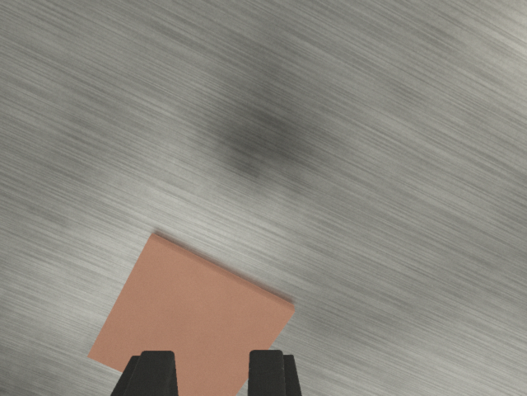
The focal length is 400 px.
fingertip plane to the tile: 2.7 inches.
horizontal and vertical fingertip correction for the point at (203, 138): 0.4 inches to the left and 1.5 inches up.
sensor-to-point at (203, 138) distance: 5.3 inches.
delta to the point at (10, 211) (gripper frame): 3.2 inches to the left, 0.4 inches up and 2.9 inches forward.
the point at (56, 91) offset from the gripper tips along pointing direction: 2.9 inches.
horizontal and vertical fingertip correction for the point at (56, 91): 2.3 inches to the left and 2.1 inches up.
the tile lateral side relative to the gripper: Left.
